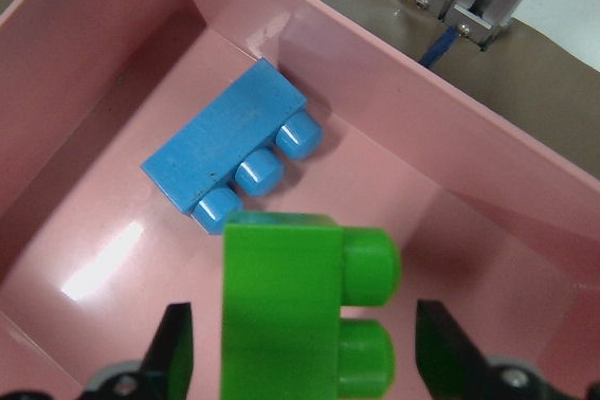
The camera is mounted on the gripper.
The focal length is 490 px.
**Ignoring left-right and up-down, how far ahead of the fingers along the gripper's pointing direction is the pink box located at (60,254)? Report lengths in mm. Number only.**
138

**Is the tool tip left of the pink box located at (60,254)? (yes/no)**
no

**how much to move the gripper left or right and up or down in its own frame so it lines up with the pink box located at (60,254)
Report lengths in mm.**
left: 138 / down: 24

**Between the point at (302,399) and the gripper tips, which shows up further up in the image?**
the gripper tips

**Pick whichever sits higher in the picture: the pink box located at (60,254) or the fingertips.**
the pink box located at (60,254)

